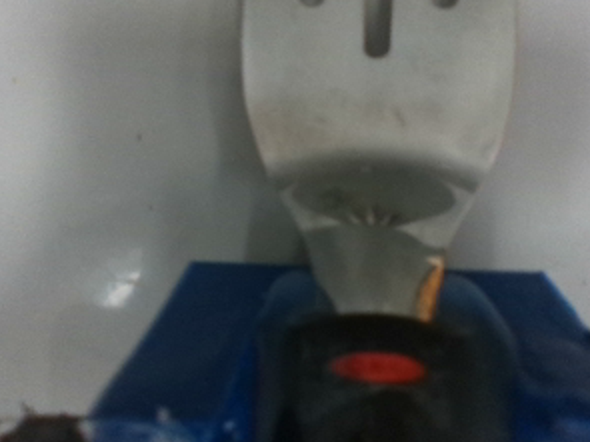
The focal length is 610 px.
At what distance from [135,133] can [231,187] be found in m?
0.019

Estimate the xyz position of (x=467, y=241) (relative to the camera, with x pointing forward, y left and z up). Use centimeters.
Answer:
(10.8, -3.1, -0.4)

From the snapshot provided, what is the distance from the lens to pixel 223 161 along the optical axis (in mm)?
109

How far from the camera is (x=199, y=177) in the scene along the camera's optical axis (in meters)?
0.110

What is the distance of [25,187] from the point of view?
0.108 m

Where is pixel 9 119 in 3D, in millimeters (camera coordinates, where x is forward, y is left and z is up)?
(108, 50, 18)

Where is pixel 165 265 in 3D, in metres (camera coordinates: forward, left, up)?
(0.110, 0.023, -0.008)

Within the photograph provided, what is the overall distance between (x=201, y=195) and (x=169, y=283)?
17 millimetres

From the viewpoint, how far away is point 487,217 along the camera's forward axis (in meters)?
0.108

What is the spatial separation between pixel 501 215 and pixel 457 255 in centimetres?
1.0

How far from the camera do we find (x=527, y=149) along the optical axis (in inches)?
4.21

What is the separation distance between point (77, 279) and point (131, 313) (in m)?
0.011

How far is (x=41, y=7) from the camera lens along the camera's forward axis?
0.354ft

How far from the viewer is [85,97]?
10.7 centimetres

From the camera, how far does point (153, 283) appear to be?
110 mm

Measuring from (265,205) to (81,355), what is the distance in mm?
42

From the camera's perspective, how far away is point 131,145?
0.109 meters

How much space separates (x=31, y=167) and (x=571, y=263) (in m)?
0.096
